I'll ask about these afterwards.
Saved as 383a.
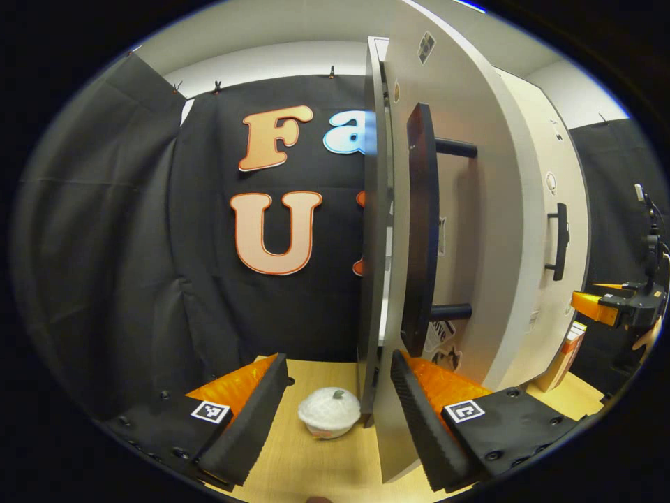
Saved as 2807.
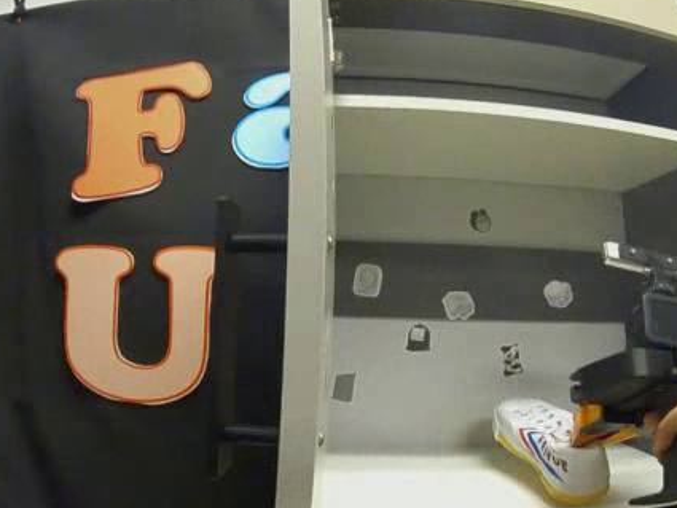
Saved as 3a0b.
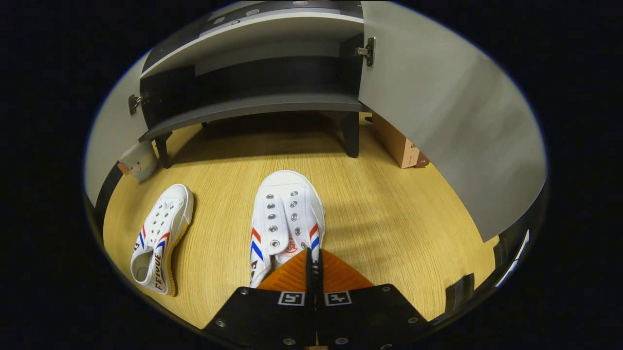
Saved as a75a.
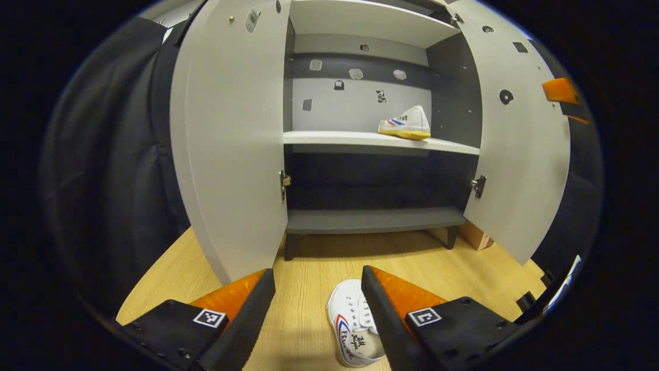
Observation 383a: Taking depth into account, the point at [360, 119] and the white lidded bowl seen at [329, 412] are 97.2 cm apart.
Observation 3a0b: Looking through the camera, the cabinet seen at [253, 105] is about 20.7 cm away.
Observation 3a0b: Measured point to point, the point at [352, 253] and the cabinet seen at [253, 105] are 27.7 cm apart.
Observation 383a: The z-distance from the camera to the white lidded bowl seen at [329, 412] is 31.8 cm.
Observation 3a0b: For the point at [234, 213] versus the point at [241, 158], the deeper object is the point at [241, 158].
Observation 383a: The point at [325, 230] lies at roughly 69.0 cm from the camera.
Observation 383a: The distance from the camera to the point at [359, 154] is 66.1 cm.
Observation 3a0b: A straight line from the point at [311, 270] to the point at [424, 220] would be 20.1 cm long.
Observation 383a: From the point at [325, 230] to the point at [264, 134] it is 47.5 cm.
